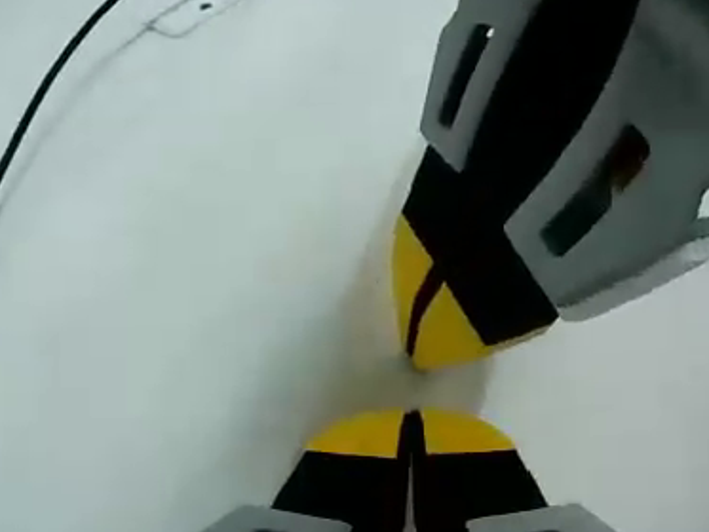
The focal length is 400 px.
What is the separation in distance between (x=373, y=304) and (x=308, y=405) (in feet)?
0.164

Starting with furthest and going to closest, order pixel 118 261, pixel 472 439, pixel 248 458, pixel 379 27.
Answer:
pixel 379 27
pixel 118 261
pixel 248 458
pixel 472 439

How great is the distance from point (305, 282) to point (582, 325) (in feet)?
0.436

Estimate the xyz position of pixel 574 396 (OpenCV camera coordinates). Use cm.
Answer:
(9.7, 6.2, 15.7)

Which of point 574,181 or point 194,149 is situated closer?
point 574,181

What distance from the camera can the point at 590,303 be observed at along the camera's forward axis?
6.4 cm

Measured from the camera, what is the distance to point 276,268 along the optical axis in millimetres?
171

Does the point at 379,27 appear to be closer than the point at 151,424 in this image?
No

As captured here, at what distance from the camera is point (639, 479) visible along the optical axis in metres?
0.138

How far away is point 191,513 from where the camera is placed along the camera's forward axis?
0.125 metres

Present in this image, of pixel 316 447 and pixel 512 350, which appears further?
pixel 512 350

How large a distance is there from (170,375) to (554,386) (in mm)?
163

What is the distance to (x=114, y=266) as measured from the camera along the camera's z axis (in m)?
0.162

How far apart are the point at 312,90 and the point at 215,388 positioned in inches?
6.59

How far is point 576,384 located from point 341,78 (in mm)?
212

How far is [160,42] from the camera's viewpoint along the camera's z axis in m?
0.227

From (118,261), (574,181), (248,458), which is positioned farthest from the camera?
(118,261)

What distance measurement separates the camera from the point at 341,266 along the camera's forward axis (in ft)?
0.572

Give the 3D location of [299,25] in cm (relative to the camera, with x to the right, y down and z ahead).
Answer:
(-4.5, -16.5, 24.5)

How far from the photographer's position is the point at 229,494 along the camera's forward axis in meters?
0.131

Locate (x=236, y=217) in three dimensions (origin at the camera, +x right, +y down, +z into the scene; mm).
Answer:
(-55, -21, 179)

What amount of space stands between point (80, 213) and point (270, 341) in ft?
0.397

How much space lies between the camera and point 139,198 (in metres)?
0.178
